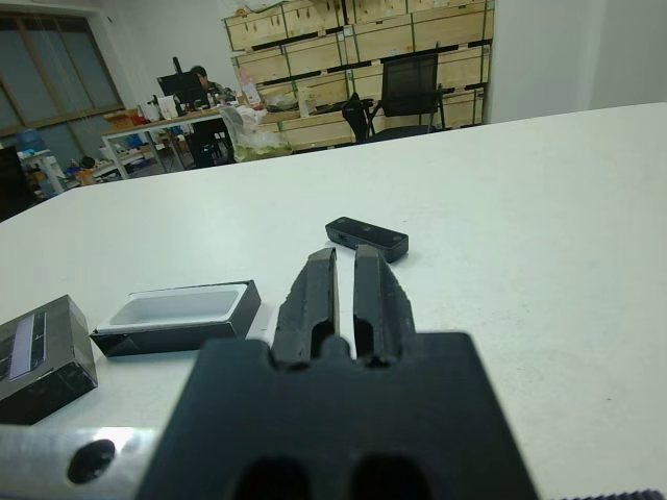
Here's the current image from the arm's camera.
| the spot at pixel (483, 57) distance from viewpoint (cm) | 239 |
| depth of the spot at pixel (392, 124) (cm) | 256 |
| depth gap the spot at pixel (49, 85) vs the spot at pixel (331, 67) (cm) | 92 |
| larger camera distance the spot at pixel (623, 28) or the spot at pixel (98, 280) | spot at pixel (623, 28) |
